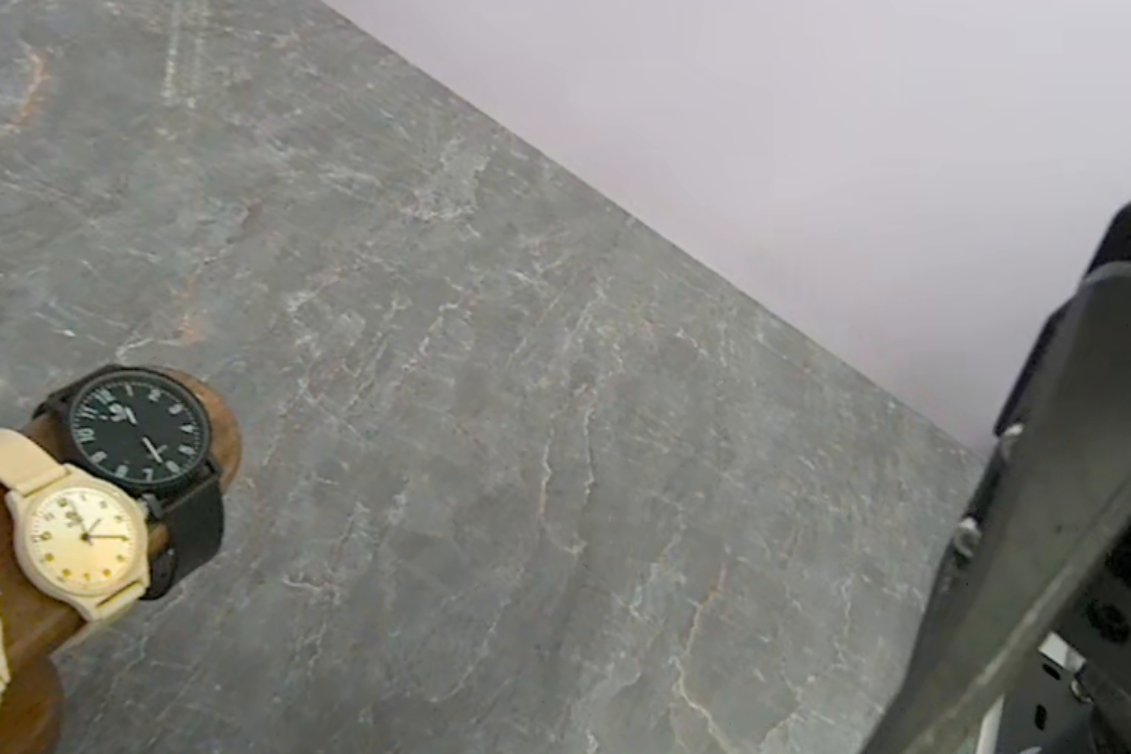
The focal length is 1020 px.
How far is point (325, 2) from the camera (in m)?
0.719
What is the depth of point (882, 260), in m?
0.681
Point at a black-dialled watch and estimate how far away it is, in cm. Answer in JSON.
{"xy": [130, 413], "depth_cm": 30.1}
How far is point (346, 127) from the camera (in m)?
0.621
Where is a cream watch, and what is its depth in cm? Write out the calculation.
Pixel: (79, 526)
Opposite edges: (11, 430), (125, 608)
Size in the image = sqrt((125 - 11)**2 + (608 - 430)**2) = 211 px
Actual size ~ 5.6 cm
Depth = focal length * actual size / size in the image = 1020 * 5.6 / 211 = 27.1 cm
